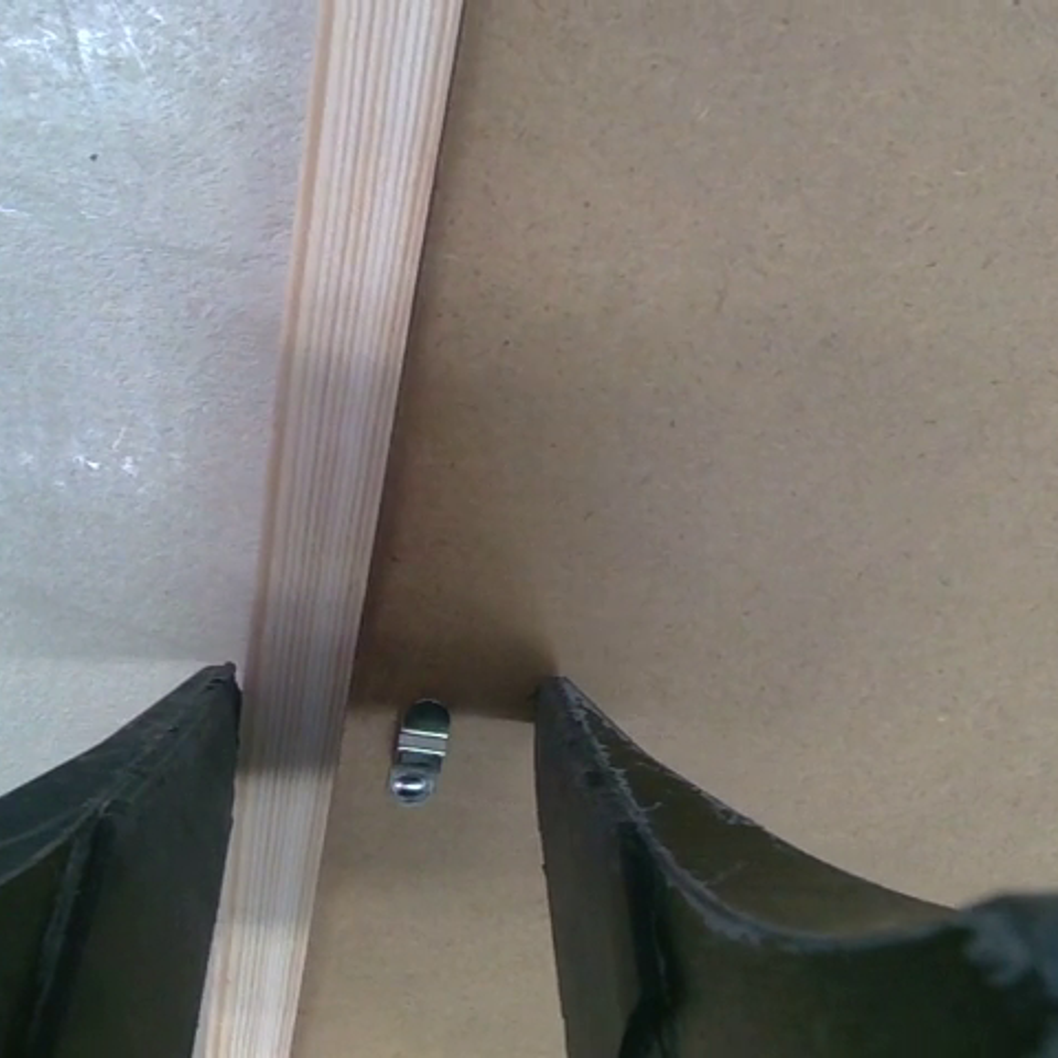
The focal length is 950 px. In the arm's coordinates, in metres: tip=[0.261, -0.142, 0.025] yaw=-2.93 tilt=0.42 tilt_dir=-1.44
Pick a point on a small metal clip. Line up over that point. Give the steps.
Small metal clip: at (422, 739)
Spot straight below the gripper: (389, 657)
Error right in the picture: about 0.005 m
Error up in the picture: about -0.015 m
Picture right, in the arm's axes = (cos(yaw), sin(yaw)) = (cos(-2.93), sin(-2.93)) = (-0.978, -0.210)
Picture up, in the arm's axes = (-sin(yaw), cos(yaw)) = (0.210, -0.978)
Move = error right * picture right + error up * picture up = 0.005 * (-0.978, -0.210) + (-0.015) * (0.210, -0.978) = (-0.008, 0.014) m
New position = tip + move = (0.261, -0.142) + (-0.008, 0.014) = (0.253, -0.128) m
Distance to move = sqrt((-0.008)^2 + 0.014^2) = 0.016 m
Already lined up (within 0.02 m)? 0.016 < 0.02, so yes
